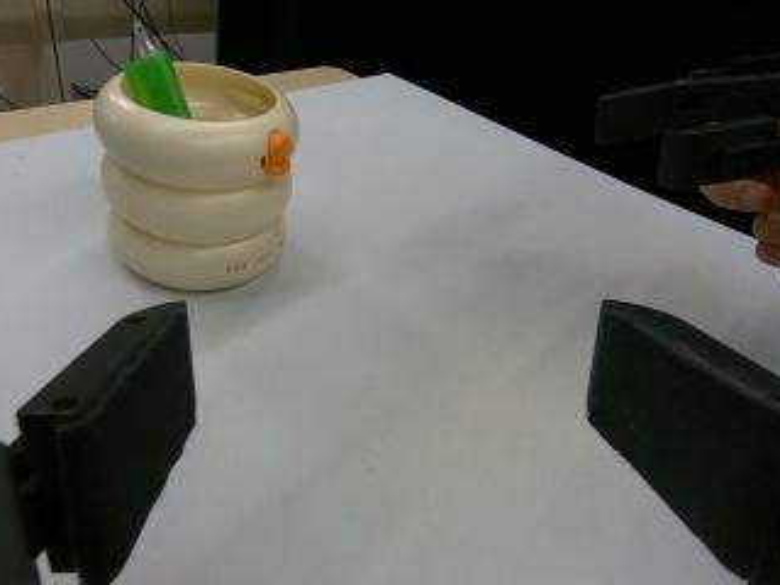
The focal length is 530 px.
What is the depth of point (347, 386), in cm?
26.7
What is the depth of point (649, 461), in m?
0.087
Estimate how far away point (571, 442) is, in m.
0.266
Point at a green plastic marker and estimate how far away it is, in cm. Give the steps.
Position in the image: (152, 76)
Edge pixels: (126, 81), (172, 64)
Size in the image = sqrt((172 - 126)**2 + (81 - 64)**2) = 49 px
Actual size ~ 2.4 cm
Distance from the camera = focal length * actual size / size in the image = 530 * 2.4 / 49 = 26.0 cm
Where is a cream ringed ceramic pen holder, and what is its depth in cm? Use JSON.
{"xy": [193, 174], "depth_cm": 24.6}
